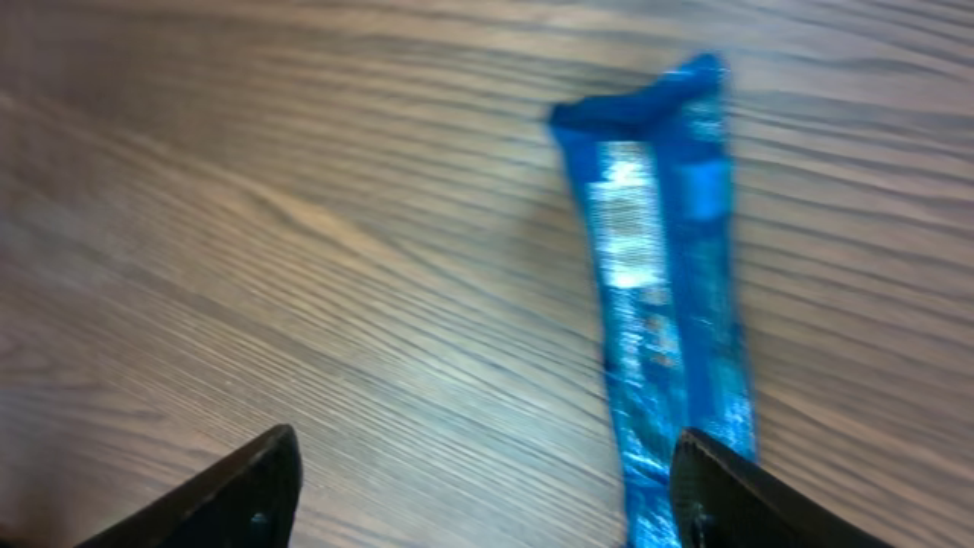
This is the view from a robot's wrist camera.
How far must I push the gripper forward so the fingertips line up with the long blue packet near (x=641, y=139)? It's 0.094 m.
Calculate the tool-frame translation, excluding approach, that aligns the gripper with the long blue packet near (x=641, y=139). The alignment correction needed for the long blue packet near (x=641, y=139) in the gripper frame is 0.052 m right and 0.043 m up.
